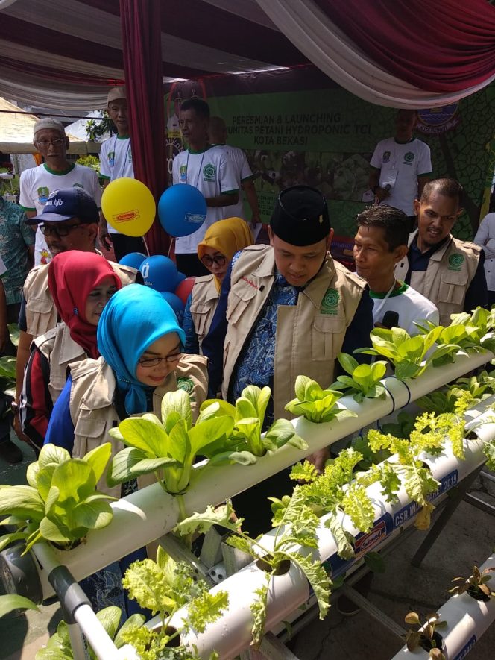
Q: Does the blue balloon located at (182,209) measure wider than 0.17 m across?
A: yes
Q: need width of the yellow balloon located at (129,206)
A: approx. 0.25 m
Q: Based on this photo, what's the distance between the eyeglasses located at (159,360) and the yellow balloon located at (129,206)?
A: approx. 1.53 m
